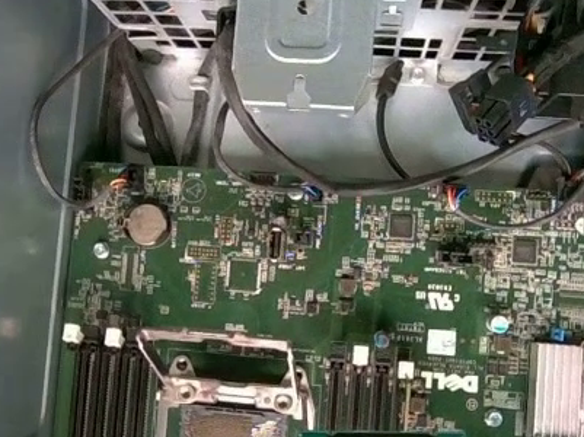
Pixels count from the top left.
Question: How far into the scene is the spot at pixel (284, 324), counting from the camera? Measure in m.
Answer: Around 0.275 m.

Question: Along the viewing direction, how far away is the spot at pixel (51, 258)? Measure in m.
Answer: Around 0.278 m.

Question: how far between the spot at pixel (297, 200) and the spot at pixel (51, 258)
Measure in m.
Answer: Around 0.122 m.

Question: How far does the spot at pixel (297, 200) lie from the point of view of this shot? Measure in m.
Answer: Around 0.281 m.

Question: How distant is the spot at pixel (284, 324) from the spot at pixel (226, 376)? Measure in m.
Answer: Around 0.038 m.

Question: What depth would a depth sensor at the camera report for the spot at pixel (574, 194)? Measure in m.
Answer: Around 0.257 m.

